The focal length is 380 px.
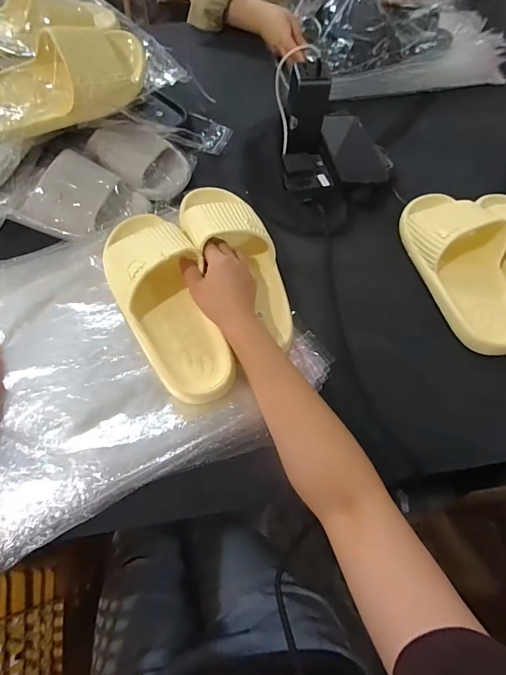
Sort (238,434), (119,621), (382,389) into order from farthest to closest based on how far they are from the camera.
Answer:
1. (119,621)
2. (382,389)
3. (238,434)

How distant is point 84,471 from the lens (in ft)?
1.198

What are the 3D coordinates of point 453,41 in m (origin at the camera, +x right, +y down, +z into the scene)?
(0.397, -0.593, 0.768)

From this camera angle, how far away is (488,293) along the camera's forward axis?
1.653 ft

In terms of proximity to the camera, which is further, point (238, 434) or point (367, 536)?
point (238, 434)

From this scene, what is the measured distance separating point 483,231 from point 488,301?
0.089m

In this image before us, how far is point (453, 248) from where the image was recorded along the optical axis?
1.671 feet

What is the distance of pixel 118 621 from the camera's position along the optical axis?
0.577m

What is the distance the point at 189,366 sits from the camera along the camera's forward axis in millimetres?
420

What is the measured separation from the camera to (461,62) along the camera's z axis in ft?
2.518

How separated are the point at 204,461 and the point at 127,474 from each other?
0.253 ft

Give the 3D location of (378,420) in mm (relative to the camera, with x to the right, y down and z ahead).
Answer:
(139, 92, 448)

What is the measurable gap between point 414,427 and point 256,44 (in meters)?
0.908

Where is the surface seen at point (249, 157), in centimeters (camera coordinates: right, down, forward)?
(-0.7, -28.8, 59.5)

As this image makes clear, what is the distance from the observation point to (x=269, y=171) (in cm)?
59.3

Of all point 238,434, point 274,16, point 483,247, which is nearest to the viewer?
point 238,434

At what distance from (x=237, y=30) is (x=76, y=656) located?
1.359 metres

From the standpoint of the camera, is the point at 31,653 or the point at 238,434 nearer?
the point at 238,434

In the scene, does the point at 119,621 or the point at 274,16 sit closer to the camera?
the point at 119,621

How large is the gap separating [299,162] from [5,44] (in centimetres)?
41.9

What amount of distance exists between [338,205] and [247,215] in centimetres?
15.5

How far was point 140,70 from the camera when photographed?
1.696 ft

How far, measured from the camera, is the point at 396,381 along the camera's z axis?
1.527 feet
